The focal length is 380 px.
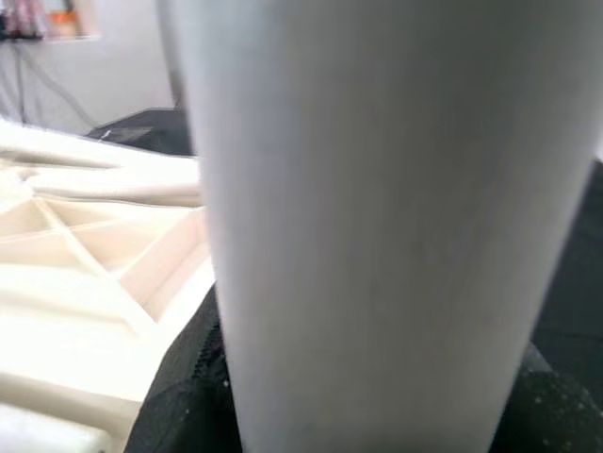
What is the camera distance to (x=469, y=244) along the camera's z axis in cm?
4.8

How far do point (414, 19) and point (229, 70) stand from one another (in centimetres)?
2.1

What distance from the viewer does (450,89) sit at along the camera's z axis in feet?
0.13

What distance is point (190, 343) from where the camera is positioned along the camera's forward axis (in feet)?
0.22

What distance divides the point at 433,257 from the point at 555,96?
0.02 metres

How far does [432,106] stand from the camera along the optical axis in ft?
0.14

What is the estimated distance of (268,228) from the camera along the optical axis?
5.0 centimetres

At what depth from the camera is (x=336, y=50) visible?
0.133 feet

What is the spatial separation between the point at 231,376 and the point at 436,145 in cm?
4.5

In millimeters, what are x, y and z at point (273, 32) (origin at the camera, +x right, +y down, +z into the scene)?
(-3, -20, 41)

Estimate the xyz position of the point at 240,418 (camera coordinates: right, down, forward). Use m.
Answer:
(-0.010, 0.031, 0.061)

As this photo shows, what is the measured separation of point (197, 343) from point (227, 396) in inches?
0.42

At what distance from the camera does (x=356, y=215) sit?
4.7 cm

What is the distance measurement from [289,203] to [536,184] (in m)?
0.03

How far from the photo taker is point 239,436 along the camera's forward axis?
6.3 centimetres

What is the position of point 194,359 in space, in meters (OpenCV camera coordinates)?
(-0.018, 0.023, 0.064)

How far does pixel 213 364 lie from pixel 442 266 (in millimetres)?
40

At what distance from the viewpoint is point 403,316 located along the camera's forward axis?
0.05 metres
